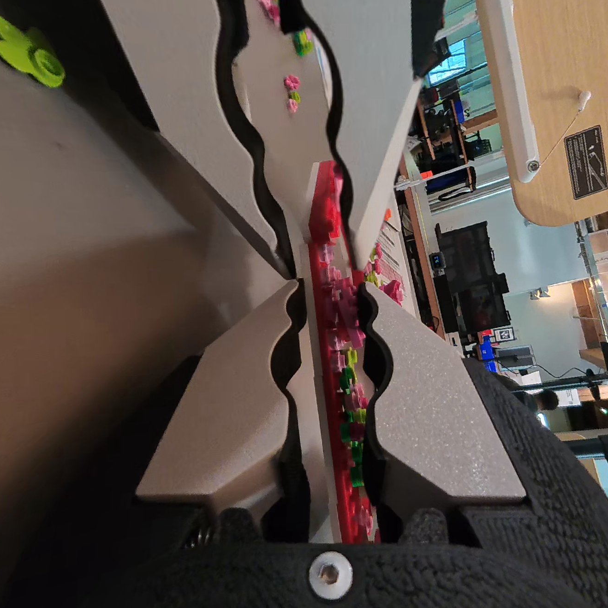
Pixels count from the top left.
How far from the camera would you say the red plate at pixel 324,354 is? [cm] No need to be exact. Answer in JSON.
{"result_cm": 13}
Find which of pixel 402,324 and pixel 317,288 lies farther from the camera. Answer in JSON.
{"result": "pixel 317,288"}
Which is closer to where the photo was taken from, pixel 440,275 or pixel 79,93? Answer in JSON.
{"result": "pixel 79,93"}
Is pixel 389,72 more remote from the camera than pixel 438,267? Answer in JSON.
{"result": false}
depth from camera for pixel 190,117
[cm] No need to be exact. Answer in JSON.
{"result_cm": 10}
